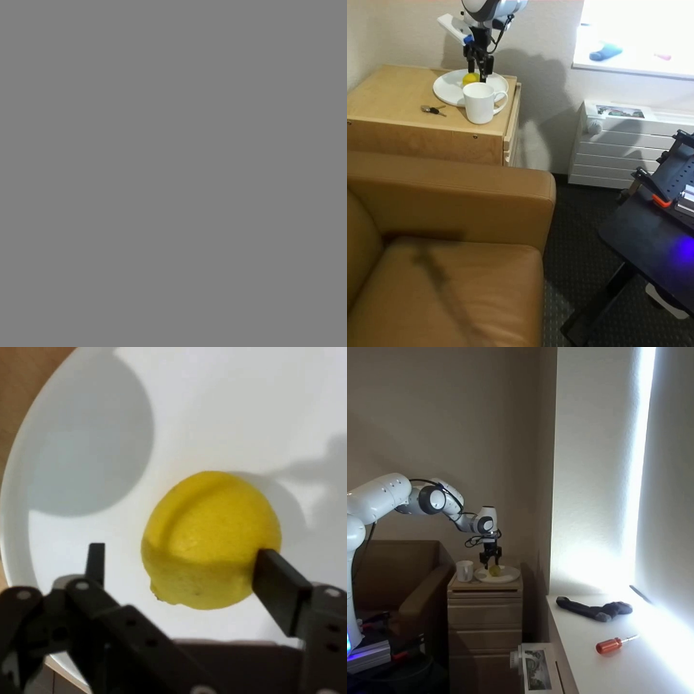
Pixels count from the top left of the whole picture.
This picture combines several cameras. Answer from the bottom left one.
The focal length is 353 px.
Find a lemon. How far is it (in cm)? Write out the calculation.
Position in the image: (212, 530)
Edge pixels: (168, 603), (248, 482)
Size in pixels = √((248 − 168)² + (603 − 482)²) = 145 px
Real size ≈ 7.6 cm
Depth = focal length × real size / size in pixels = 353 × 7.6 / 145 = 18.5 cm
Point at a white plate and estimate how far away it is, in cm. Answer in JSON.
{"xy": [293, 400], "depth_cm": 20.3}
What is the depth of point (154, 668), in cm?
7.6
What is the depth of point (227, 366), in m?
0.193
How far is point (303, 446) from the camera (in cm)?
21.2
